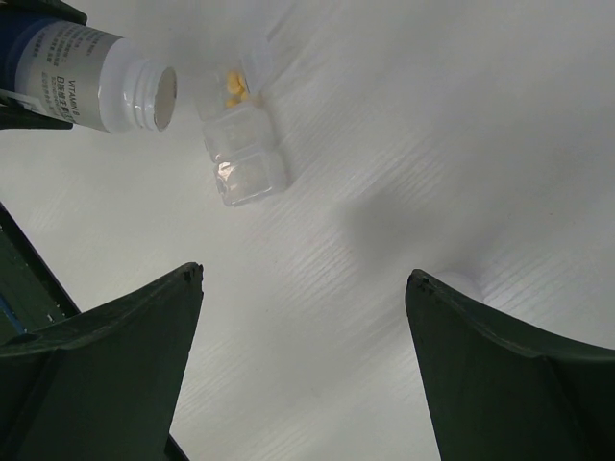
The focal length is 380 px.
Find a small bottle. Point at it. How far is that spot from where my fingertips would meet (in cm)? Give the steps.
Where the fingertips would meet: pixel (301, 275), depth ≈ 14.9 cm
Small bottle: pixel (78, 74), depth ≈ 17.8 cm
Forward = object depth − fingertip depth = 17.8 − 14.9 = 2.9 cm
Right of the fingertips ≈ -10.8 cm
Down from the fingertips ≈ -9.3 cm
Total distance = √(forward² + right² + down²) = √(2.9² + (-10.8)² + (-9.3)²) = 14.5 cm
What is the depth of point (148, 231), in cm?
29.7
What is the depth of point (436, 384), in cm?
11.2
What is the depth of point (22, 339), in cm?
7.6
